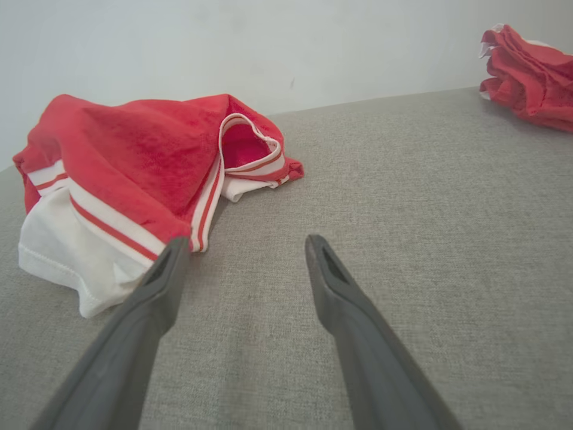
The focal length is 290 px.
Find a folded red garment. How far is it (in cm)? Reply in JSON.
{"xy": [562, 76], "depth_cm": 20.3}
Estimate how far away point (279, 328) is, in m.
0.153
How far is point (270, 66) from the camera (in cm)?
51.3
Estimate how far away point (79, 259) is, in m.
0.173
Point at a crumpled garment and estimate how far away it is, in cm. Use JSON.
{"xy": [131, 148], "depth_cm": 17.4}
